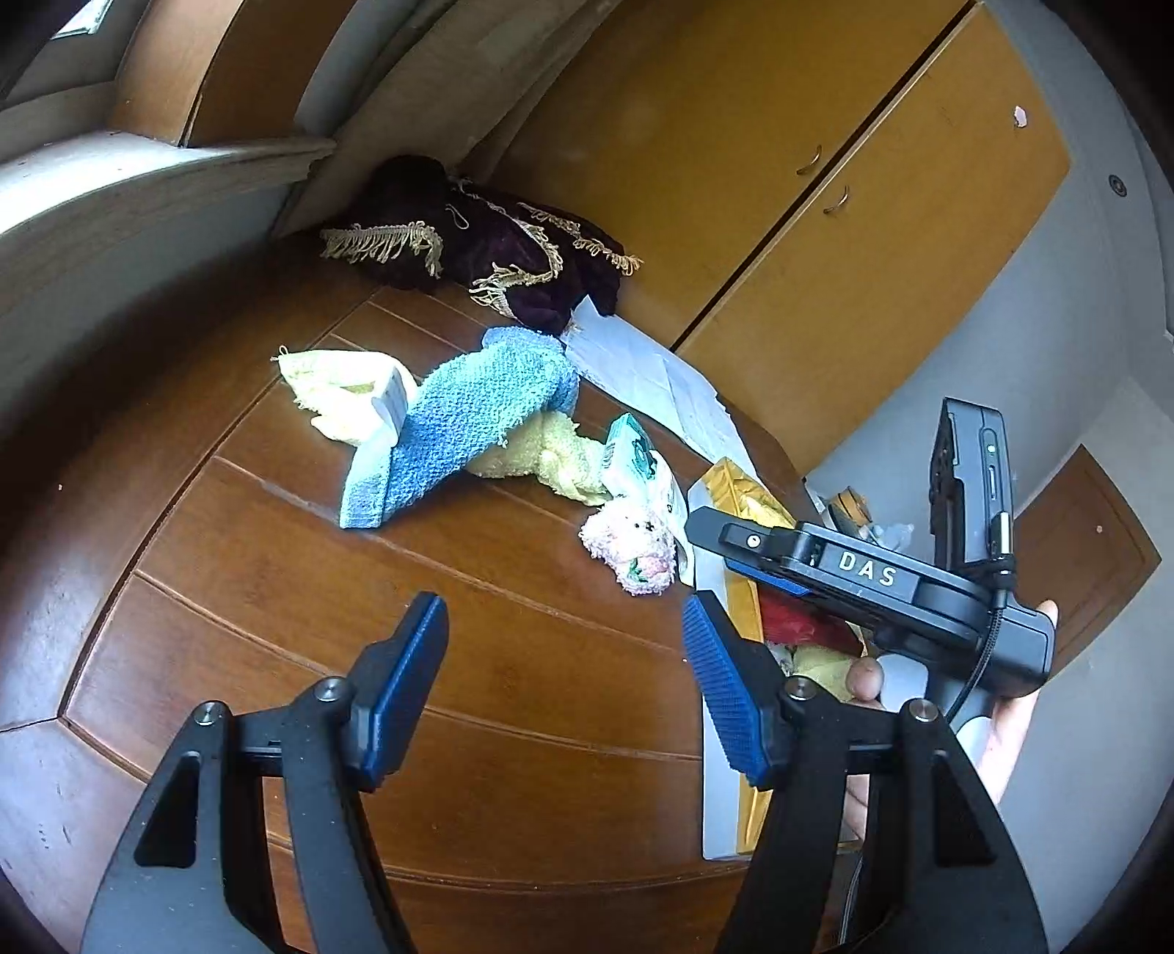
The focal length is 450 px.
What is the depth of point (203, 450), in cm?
14.6
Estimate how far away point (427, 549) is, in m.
0.191
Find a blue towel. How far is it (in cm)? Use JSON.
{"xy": [475, 398], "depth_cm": 19.5}
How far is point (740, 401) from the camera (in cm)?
75.4
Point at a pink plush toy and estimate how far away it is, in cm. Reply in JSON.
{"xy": [625, 534], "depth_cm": 24.3}
